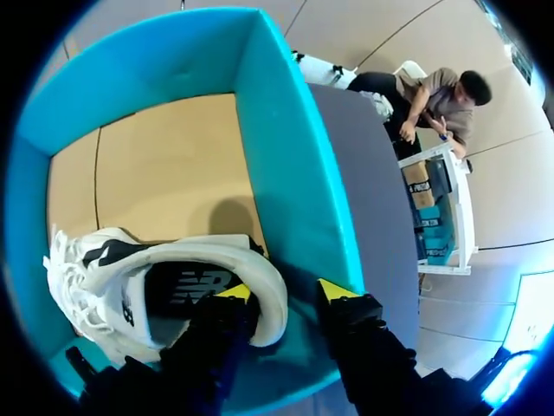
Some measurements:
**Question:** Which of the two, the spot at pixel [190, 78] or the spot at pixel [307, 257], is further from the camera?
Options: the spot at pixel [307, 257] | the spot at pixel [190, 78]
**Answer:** the spot at pixel [190, 78]

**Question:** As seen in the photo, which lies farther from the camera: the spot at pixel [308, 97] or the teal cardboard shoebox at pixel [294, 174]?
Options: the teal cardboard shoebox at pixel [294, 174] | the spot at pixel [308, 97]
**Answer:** the teal cardboard shoebox at pixel [294, 174]

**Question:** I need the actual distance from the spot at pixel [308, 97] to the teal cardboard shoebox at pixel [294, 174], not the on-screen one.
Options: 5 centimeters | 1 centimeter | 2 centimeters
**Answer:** 5 centimeters

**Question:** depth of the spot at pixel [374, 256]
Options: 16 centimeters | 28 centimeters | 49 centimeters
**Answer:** 28 centimeters

